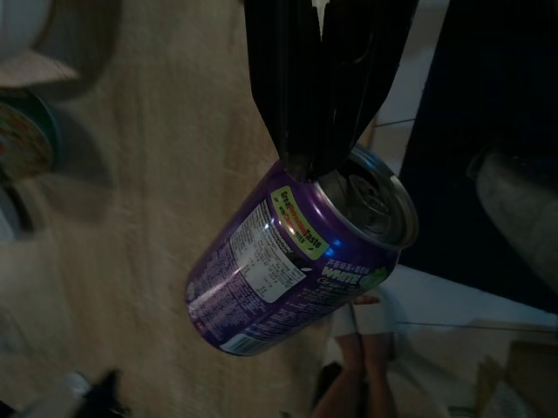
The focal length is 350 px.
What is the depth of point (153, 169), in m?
0.246
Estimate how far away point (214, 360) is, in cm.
30.3
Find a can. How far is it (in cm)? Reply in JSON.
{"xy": [305, 247], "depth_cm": 11.8}
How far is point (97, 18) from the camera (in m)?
0.215
